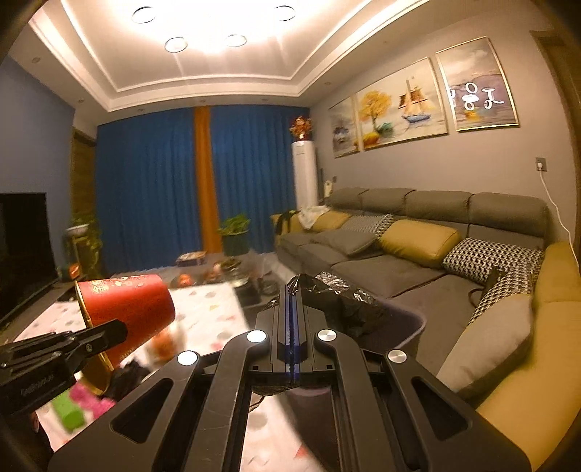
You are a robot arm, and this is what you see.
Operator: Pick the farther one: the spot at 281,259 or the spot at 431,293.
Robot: spot at 281,259
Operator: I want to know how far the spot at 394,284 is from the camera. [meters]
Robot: 1.19
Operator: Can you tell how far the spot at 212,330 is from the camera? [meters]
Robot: 0.46
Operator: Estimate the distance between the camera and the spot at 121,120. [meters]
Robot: 2.50
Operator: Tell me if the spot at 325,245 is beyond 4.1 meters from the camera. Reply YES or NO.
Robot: NO
